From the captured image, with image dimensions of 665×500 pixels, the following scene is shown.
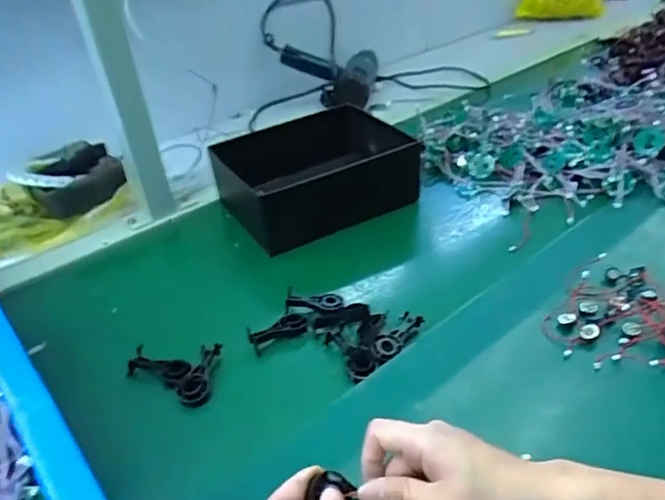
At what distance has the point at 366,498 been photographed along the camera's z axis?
1.175ft

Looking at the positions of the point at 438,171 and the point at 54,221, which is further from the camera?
the point at 438,171

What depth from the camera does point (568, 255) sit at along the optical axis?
616 mm

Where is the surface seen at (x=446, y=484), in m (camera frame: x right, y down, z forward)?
(0.068, 0.140, 0.329)

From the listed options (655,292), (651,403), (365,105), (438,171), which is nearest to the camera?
(651,403)

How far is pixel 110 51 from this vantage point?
2.102 feet

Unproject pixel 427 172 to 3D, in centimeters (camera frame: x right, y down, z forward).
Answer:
(13.9, -11.3, 80.7)

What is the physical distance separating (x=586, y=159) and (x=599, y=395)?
377mm

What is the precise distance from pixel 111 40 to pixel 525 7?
1.21m

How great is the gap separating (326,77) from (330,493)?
86.5cm

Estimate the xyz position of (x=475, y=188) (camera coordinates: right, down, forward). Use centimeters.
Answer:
(19.7, -8.5, 76.1)

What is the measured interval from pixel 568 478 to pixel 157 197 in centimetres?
59.5

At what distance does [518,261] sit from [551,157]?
212 mm

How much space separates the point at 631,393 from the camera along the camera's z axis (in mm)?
470

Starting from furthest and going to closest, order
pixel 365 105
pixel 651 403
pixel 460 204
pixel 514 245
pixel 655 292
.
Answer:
1. pixel 365 105
2. pixel 460 204
3. pixel 514 245
4. pixel 655 292
5. pixel 651 403

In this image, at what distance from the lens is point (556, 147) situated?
2.510 feet

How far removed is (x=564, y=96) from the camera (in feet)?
3.14

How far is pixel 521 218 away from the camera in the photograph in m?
0.69

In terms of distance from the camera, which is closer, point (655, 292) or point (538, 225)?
point (655, 292)

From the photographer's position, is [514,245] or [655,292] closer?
[655,292]

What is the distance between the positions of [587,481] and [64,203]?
69.7 centimetres

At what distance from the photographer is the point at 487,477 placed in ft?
1.07

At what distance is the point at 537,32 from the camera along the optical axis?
1398mm
